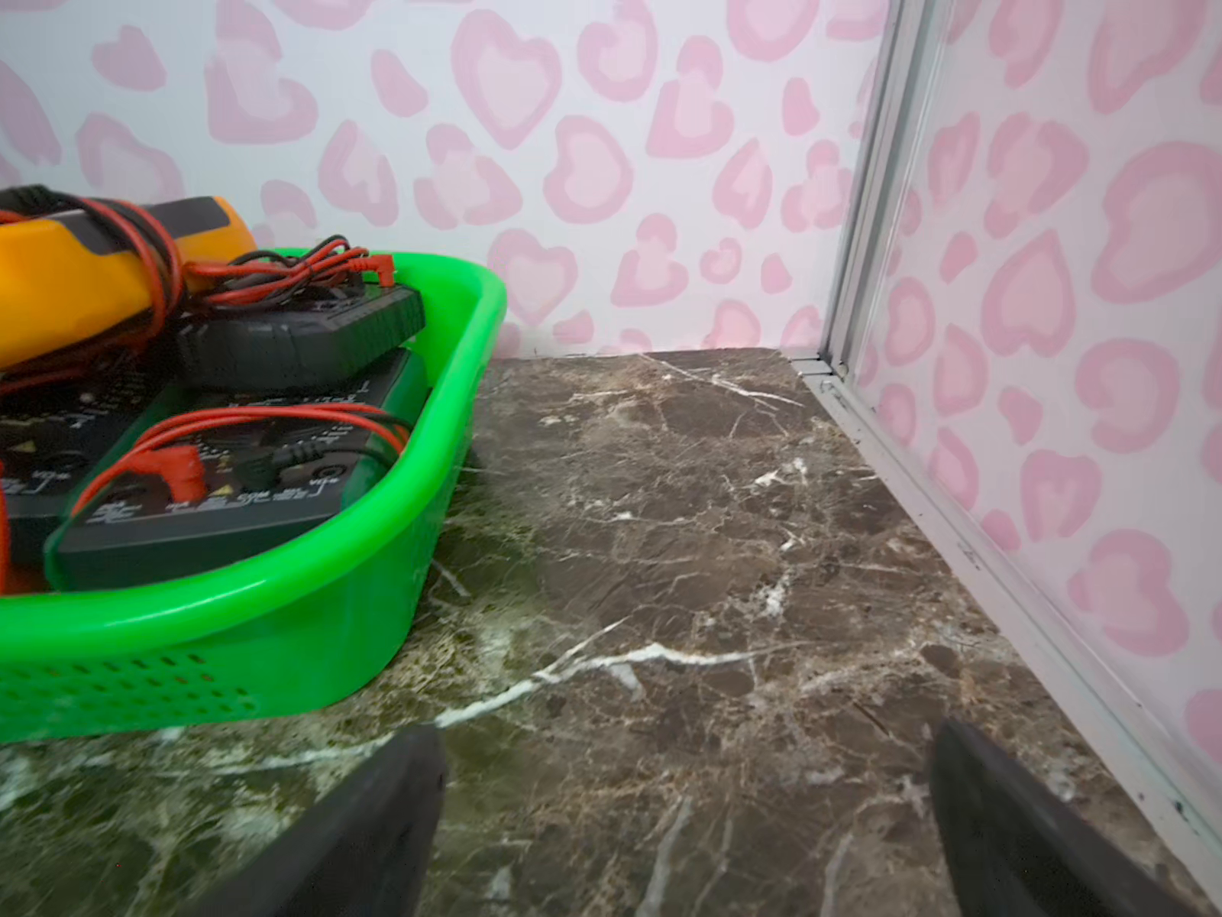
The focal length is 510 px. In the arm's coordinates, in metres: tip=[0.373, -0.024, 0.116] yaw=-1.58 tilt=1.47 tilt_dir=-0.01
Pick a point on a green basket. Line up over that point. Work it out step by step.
Green basket: pixel (270, 635)
Spot straight below the gripper: below the picture
Gap right in the picture ≈ -0.125 m
Gap up in the picture ≈ 0.050 m
Picture right, in the arm's axes = (cos(yaw), sin(yaw)) = (cos(-1.58), sin(-1.58)) = (-0.009, -1.000)
Picture up, in the arm's axes = (-sin(yaw), cos(yaw)) = (1.000, -0.009)
Move = gap right · picture right + gap up · picture up = -0.125 · (-0.009, -1.000) + 0.050 · (1.000, -0.009) = (0.051, 0.125) m
New position = tip + move = (0.373, -0.024) + (0.051, 0.125) = (0.424, 0.101) m
Length of the move = √(0.051² + 0.125²) = 0.135 m
Already lined up (within 0.02 m)? 0.135 ≥ 0.02, so no
